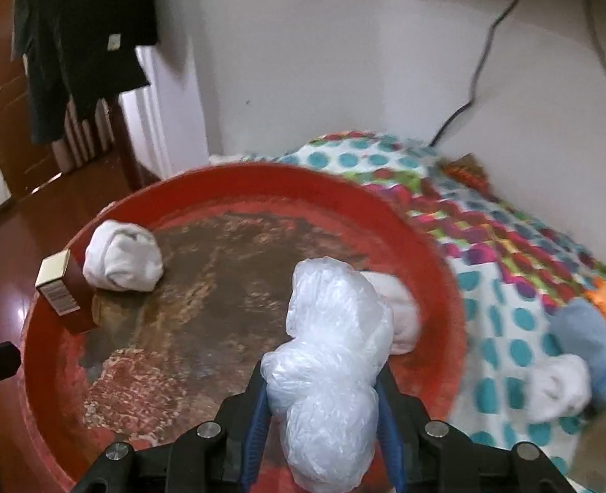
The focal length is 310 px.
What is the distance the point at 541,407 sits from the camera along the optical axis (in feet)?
0.41

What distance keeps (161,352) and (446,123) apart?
1.364 ft

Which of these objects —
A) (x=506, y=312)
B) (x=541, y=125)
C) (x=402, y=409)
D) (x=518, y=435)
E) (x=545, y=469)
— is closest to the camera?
(x=545, y=469)

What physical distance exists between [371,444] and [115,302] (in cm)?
23.2

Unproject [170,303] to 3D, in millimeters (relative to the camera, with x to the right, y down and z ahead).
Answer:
(-104, 42, 227)

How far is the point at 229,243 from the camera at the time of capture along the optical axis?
10.97 inches

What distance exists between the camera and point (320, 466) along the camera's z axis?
7.3 cm

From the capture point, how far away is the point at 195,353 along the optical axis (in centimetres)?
19.4

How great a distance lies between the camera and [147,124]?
1287mm

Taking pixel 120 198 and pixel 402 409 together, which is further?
pixel 120 198

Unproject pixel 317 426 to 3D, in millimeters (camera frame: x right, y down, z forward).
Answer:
(4, 52, 80)

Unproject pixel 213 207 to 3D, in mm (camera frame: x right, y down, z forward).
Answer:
(-94, -42, 322)

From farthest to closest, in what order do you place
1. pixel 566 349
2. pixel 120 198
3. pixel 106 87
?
1. pixel 120 198
2. pixel 106 87
3. pixel 566 349

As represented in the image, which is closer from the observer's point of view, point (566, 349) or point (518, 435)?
point (518, 435)

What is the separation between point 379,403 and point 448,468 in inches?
1.46

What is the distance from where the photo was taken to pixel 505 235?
0.29m

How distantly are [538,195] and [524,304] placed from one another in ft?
0.59

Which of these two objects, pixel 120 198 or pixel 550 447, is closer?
pixel 550 447

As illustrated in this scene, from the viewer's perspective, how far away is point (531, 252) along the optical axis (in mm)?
271

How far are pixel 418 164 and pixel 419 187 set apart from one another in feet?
0.13

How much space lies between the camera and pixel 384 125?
450 millimetres

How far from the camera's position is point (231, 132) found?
2.570 ft

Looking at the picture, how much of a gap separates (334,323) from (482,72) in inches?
14.62
